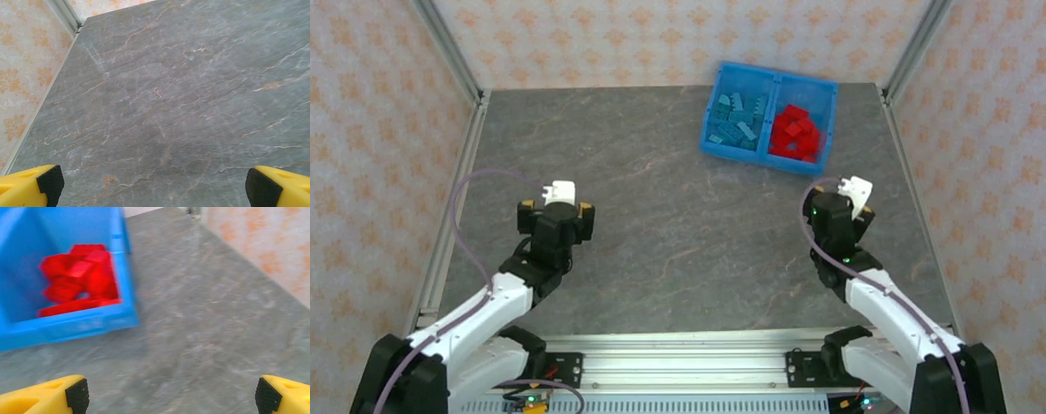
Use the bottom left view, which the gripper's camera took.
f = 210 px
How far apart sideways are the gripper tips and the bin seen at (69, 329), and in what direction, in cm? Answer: 12.2 cm to the left.
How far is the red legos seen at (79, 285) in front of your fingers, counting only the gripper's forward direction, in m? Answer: Approximately 0.231 m.
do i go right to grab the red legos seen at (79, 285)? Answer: no
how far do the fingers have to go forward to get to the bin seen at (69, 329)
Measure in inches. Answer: 5.5 in forward.
